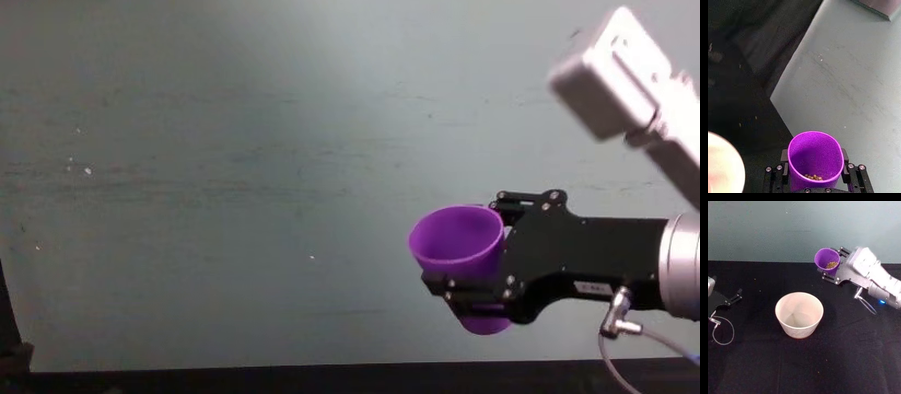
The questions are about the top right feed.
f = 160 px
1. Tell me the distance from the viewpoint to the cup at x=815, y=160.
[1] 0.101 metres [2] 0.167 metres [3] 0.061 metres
2
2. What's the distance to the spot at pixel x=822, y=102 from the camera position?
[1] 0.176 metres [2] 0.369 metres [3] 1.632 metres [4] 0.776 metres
4
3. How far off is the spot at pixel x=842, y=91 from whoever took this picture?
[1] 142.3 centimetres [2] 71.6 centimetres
2
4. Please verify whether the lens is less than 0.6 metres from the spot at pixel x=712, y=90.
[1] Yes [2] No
1
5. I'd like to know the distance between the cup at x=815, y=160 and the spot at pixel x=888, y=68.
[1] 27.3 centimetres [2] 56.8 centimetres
2
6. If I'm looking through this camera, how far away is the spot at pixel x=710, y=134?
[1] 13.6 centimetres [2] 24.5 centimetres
2
